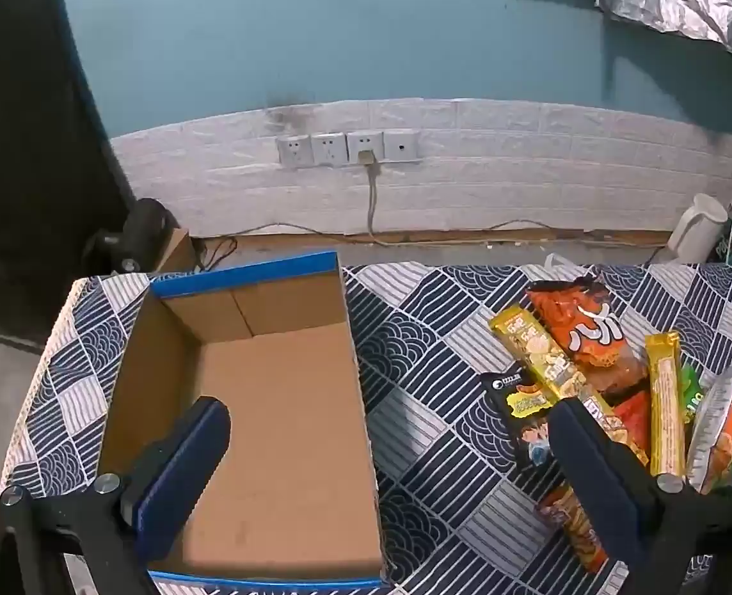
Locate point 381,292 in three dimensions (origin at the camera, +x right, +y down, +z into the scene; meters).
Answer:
(0.019, -0.007, 0.484)

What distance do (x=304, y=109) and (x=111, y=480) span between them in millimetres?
879

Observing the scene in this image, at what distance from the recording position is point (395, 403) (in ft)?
1.271

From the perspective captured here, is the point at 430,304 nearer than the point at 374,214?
Yes

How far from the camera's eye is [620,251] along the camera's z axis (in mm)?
985

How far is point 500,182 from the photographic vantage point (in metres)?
0.916

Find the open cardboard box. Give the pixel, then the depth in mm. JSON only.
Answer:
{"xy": [262, 431], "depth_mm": 386}

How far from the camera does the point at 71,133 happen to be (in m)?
0.718

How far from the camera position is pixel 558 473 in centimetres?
32.5

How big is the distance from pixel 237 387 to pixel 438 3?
2.478ft

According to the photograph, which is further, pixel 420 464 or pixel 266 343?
pixel 266 343

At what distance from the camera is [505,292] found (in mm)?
453

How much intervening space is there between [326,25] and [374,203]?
471mm

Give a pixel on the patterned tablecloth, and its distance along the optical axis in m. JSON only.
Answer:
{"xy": [441, 341], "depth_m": 0.417}

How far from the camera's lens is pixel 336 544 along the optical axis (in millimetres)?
299

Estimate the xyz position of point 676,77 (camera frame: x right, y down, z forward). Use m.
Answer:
(0.733, -0.522, 0.603)

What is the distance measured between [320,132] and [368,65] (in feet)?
0.652

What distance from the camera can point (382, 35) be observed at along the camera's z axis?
2.190 ft
